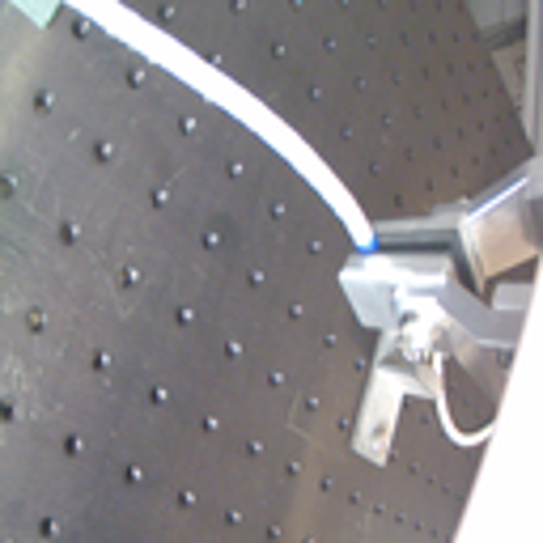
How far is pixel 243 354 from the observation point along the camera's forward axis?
7.10 inches

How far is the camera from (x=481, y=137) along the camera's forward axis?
0.31 m

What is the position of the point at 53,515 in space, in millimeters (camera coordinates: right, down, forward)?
(-73, 63, 133)

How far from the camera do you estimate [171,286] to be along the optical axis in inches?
6.34

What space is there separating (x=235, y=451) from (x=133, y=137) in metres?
0.10

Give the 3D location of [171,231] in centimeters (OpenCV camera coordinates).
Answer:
(-3.5, -1.1, 16.1)

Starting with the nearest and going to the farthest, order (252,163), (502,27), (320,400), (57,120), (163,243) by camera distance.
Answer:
(57,120)
(163,243)
(252,163)
(320,400)
(502,27)

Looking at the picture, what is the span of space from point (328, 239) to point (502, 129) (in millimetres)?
224

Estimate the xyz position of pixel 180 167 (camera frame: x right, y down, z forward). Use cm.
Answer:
(-3.3, -2.9, 16.3)

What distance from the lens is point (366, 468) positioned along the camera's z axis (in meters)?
0.23

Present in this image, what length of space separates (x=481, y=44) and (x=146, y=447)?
1.071 feet

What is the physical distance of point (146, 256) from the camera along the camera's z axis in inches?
6.09

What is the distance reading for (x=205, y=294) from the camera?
17.0 cm

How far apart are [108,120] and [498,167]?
0.30 m

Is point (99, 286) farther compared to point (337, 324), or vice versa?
point (337, 324)

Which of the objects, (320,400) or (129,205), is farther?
(320,400)

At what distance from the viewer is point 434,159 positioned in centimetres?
26.6

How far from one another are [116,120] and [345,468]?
0.17m

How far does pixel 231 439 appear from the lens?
0.580 feet

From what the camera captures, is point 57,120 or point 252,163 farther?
point 252,163

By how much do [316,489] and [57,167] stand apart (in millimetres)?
157

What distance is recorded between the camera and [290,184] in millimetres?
195

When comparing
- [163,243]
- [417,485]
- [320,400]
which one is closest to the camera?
[163,243]
